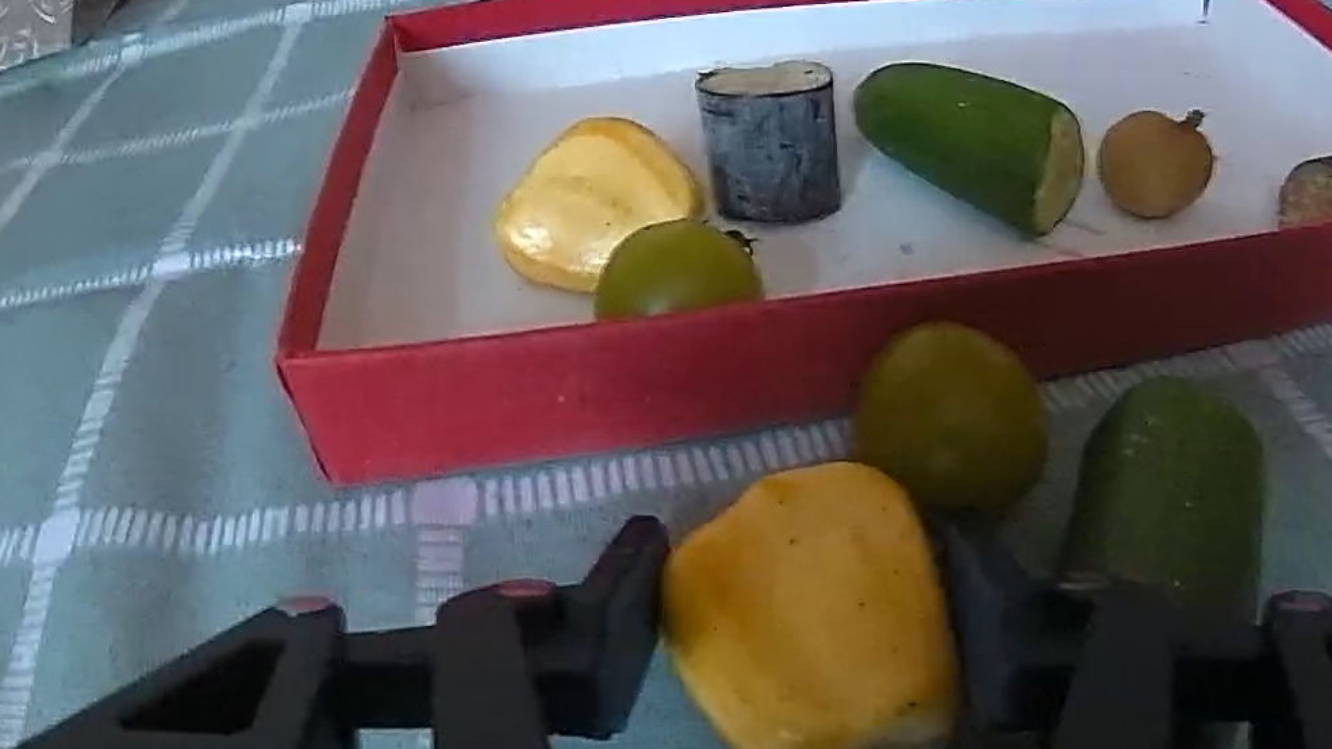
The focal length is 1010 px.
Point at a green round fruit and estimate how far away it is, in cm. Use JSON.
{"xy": [678, 269], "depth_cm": 19.2}
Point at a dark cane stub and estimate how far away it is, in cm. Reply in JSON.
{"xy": [770, 141], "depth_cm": 24.9}
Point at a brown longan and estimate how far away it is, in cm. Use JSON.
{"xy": [1155, 164], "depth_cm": 25.8}
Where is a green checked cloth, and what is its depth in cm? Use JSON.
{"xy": [6, 346], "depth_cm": 22.0}
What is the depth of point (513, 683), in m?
0.08
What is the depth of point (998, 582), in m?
0.11
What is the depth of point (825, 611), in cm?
12.6
